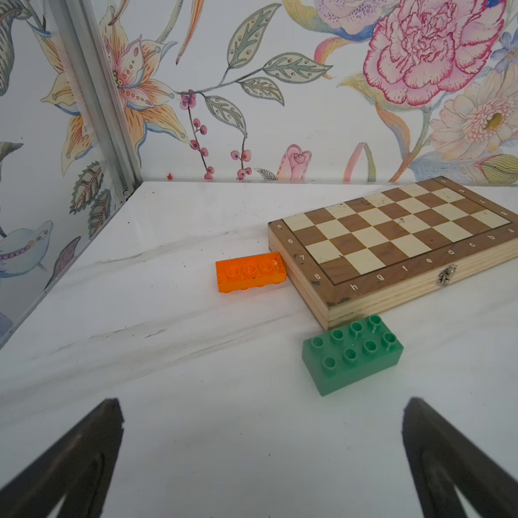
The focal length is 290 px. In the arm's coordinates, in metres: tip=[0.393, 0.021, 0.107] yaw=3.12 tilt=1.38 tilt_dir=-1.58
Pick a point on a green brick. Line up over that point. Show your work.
Green brick: pixel (352, 354)
Where the gripper would land: (268, 513)
Gap right in the picture ≈ 0.059 m
Gap up in the picture ≈ 0.074 m
Picture right, in the arm's axes = (cos(yaw), sin(yaw)) = (cos(3.12), sin(3.12)) = (-1.000, 0.022)
Picture up, in the arm's axes = (-sin(yaw), cos(yaw)) = (-0.022, -1.000)
Move = gap right × picture right + gap up × picture up = 0.059 × (-1.000, 0.022) + 0.074 × (-0.022, -1.000) = (-0.061, -0.073) m
New position = tip + move = (0.393, 0.021) + (-0.061, -0.073) = (0.332, -0.052) m
Length of the move = √((-0.061)² + (-0.073)²) = 0.095 m
Lined up already (within 0.02 m)? 0.095 ≥ 0.02, so no
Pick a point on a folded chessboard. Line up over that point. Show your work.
Folded chessboard: pixel (404, 242)
Where the gripper would land: (268, 513)
Gap right in the picture ≈ 0.131 m
Gap up in the picture ≈ 0.176 m
Picture right, in the arm's axes = (cos(yaw), sin(yaw)) = (cos(3.12), sin(3.12)) = (-1.000, 0.022)
Picture up, in the arm's axes = (-sin(yaw), cos(yaw)) = (-0.022, -1.000)
Move = gap right × picture right + gap up × picture up = 0.131 × (-1.000, 0.022) + 0.176 × (-0.022, -1.000) = (-0.135, -0.173) m
New position = tip + move = (0.393, 0.021) + (-0.135, -0.173) = (0.258, -0.152) m
Length of the move = √((-0.135)² + (-0.173)²) = 0.219 m
Lined up already (within 0.02 m)? 0.219 ≥ 0.02, so no
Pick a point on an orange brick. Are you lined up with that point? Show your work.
Orange brick: pixel (251, 271)
Where the gripper would land: (268, 513)
Gap right in the picture ≈ -0.014 m
Gap up in the picture ≈ 0.167 m
Picture right, in the arm's axes = (cos(yaw), sin(yaw)) = (cos(3.12), sin(3.12)) = (-1.000, 0.022)
Picture up, in the arm's axes = (-sin(yaw), cos(yaw)) = (-0.022, -1.000)
Move = gap right × picture right + gap up × picture up = -0.014 × (-1.000, 0.022) + 0.167 × (-0.022, -1.000) = (0.010, -0.167) m
New position = tip + move = (0.393, 0.021) + (0.010, -0.167) = (0.403, -0.146) m
Length of the move = √(0.010² + (-0.167)²) = 0.167 m
Lined up (within 0.02 m)? 0.167 ≥ 0.02, so no
